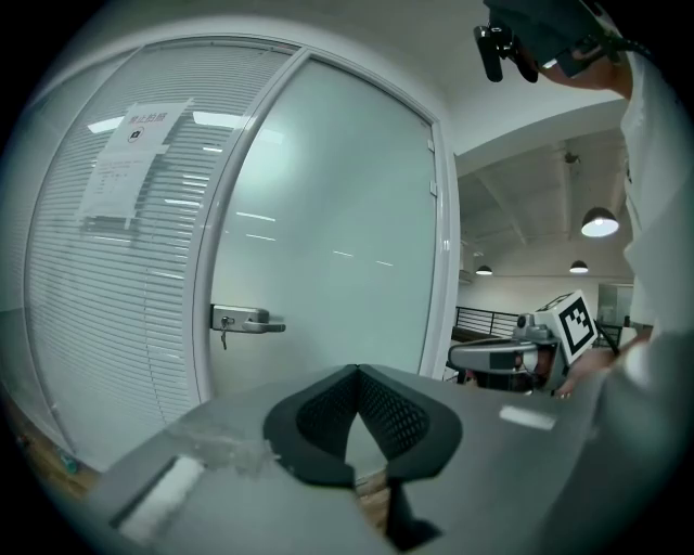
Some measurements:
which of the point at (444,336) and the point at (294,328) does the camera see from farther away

the point at (444,336)

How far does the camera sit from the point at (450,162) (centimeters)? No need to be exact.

76 cm

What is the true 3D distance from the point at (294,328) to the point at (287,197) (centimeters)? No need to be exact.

42 cm

